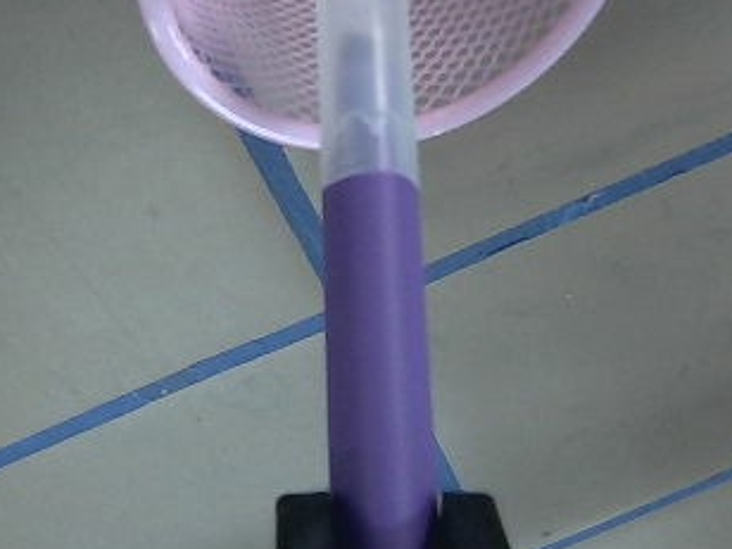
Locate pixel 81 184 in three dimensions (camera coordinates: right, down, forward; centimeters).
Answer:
(-8.6, -2.7, 32.9)

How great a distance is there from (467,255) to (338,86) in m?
0.236

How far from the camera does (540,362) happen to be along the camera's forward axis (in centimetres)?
46.2

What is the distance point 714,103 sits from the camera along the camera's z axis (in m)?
0.380

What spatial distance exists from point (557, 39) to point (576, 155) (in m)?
0.171

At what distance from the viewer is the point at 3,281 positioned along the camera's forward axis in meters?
0.349

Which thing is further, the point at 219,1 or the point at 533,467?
the point at 533,467

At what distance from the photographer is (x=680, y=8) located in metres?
0.344

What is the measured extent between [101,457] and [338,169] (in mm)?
293

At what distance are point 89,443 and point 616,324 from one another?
214 millimetres

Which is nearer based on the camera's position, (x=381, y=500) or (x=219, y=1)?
(x=381, y=500)

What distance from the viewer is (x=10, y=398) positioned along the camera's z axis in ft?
1.279

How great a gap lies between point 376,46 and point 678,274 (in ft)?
0.985

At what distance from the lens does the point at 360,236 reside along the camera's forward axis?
0.162 m

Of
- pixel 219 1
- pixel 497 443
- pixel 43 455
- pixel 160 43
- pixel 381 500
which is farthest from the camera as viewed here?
pixel 497 443

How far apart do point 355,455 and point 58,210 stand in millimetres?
209

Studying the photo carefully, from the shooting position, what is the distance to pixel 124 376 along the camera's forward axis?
0.398m

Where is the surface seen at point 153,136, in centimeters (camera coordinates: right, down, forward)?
(-6.3, -4.1, 32.3)

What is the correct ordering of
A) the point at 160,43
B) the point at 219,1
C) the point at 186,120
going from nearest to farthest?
the point at 160,43, the point at 219,1, the point at 186,120

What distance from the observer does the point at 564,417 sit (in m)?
0.497

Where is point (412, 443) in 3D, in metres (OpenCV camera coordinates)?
(0.006, 0.023, 0.153)

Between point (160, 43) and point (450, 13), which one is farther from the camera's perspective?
point (450, 13)

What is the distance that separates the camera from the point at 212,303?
382mm
